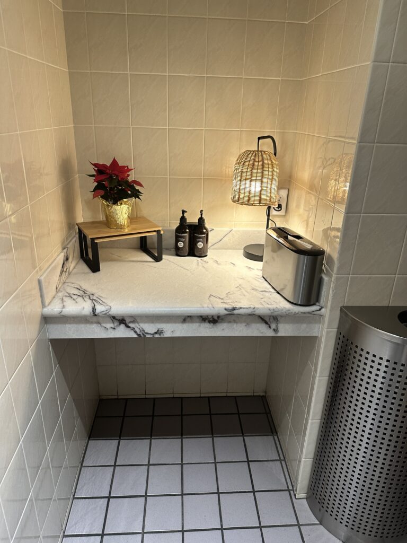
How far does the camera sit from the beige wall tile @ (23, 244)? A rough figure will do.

Roughly 5 ft.

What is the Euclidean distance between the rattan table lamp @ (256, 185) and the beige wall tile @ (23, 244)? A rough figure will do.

Close to 3 ft.

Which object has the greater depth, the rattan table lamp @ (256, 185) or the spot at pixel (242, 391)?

It would be the spot at pixel (242, 391).

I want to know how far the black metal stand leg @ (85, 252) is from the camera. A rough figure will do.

That's 6 ft.

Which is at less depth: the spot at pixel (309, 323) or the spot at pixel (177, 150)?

The spot at pixel (309, 323) is in front.

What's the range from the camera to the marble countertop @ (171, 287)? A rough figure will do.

Maybe 6 ft.

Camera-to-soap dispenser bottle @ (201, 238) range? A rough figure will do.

It's roughly 6 ft from the lens.

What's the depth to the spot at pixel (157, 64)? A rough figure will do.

That's 6 ft.

